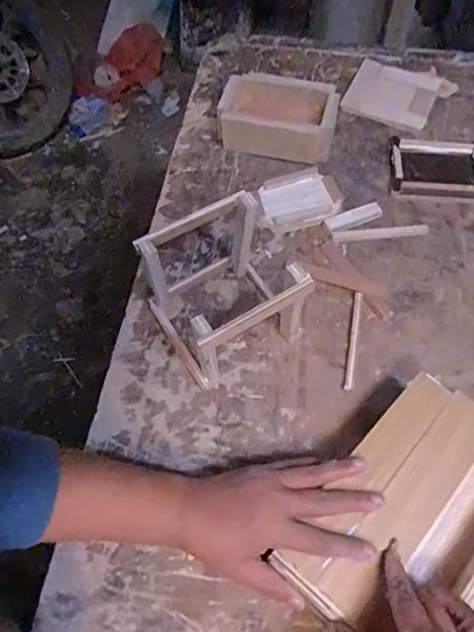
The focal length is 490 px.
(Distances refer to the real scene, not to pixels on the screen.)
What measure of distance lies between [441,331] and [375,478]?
202 millimetres

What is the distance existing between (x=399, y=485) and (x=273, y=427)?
0.13 metres

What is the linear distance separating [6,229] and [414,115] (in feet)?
1.80

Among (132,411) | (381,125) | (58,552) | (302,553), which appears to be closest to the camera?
(302,553)

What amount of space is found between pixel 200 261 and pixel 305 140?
222 millimetres

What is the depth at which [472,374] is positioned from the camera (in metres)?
0.51

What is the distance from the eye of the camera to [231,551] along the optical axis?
0.39 m

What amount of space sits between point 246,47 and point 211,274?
1.410 ft

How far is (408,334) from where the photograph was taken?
0.54 m

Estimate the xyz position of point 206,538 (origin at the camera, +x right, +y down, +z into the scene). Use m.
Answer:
(-0.025, 0.178, 0.393)

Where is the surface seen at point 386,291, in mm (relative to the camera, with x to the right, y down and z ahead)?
(171, -28, 559)

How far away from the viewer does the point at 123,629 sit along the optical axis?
0.42m

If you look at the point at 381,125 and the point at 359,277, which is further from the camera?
the point at 381,125

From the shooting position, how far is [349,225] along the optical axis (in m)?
0.60

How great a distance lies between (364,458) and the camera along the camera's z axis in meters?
0.42

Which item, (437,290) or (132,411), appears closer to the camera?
(132,411)

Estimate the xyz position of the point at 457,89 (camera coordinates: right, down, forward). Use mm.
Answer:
(317, -327, 708)

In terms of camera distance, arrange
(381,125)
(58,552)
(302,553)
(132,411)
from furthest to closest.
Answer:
(381,125) → (132,411) → (58,552) → (302,553)

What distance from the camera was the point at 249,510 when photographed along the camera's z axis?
0.40 meters

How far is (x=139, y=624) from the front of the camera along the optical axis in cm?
41.9

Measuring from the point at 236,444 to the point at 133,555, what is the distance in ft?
0.45

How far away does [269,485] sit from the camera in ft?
1.33

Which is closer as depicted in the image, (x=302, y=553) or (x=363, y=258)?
(x=302, y=553)
